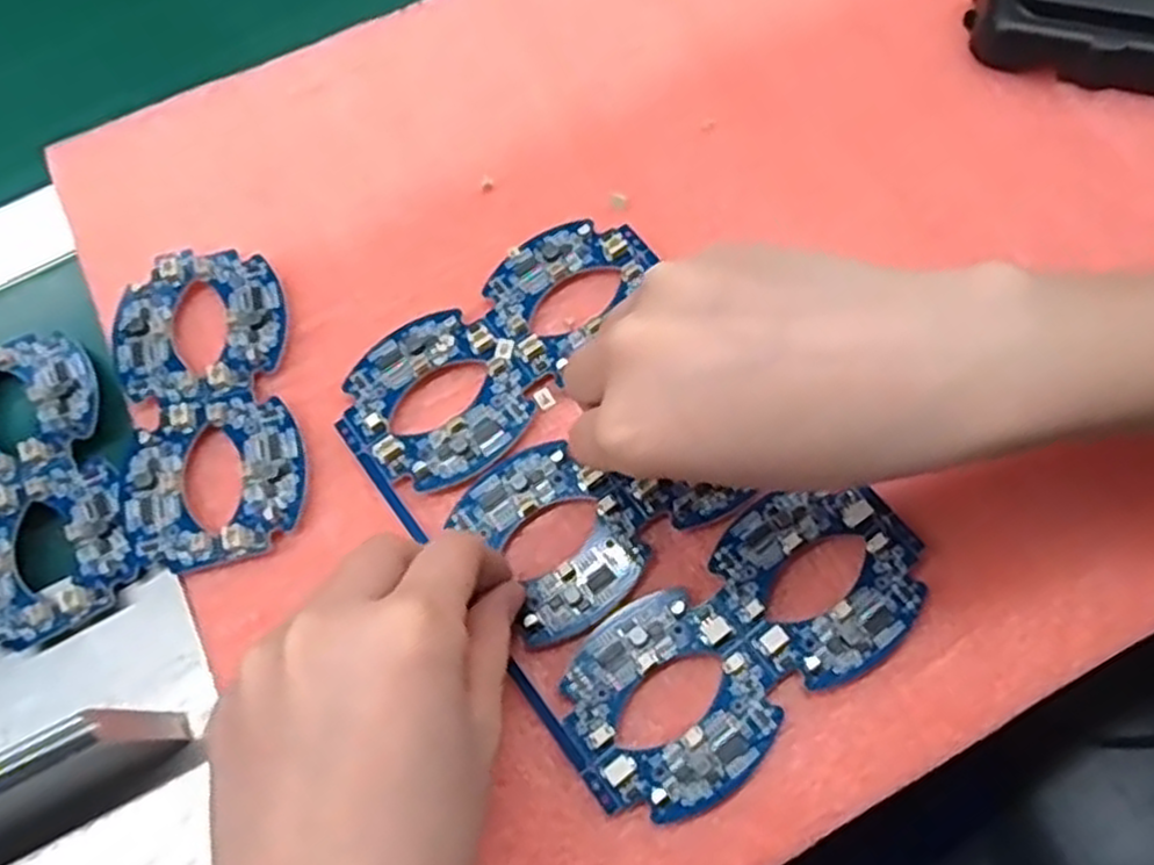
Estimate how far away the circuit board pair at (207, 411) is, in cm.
32.6
